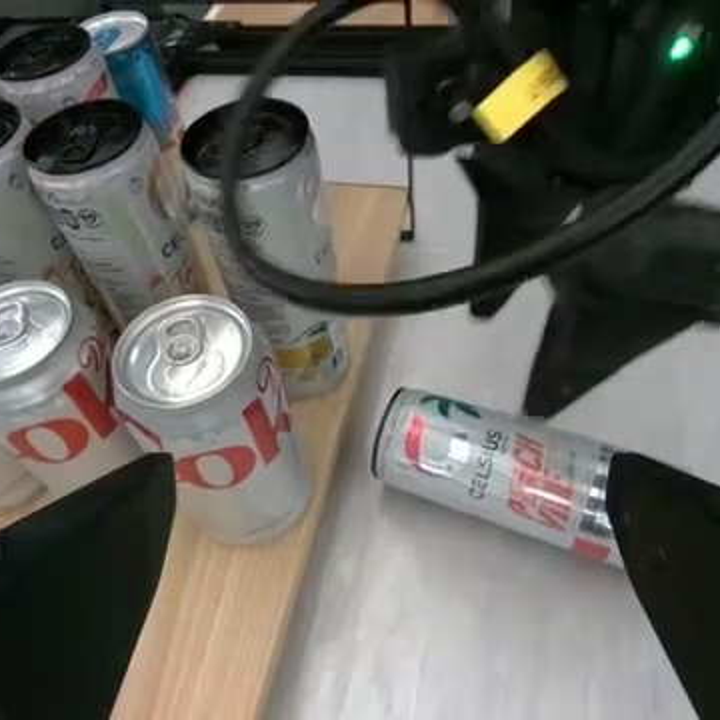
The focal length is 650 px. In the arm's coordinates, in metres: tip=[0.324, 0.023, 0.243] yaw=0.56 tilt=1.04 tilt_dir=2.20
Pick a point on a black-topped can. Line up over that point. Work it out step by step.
Black-topped can: pixel (47, 67)
Going straight down, the gripper lands: below the image
Error right in the image ≈ -0.157 m
Error up in the image ≈ 0.269 m
Image right, in the arm's axes = (cos(yaw), sin(yaw)) = (cos(0.56), sin(0.56)) = (0.847, 0.531)
Image up, in the arm's axes = (-sin(yaw), cos(yaw)) = (-0.531, 0.847)
Move = error right × image right + error up × image up = -0.157 × (0.847, 0.531) + 0.269 × (-0.531, 0.847) = (-0.276, 0.144) m
New position = tip + move = (0.324, 0.023) + (-0.276, 0.144) = (0.048, 0.167) m
Distance to move = √((-0.276)² + 0.144²) = 0.311 m
Lined up already (within 0.02 m)? 0.311 ≥ 0.02, so no
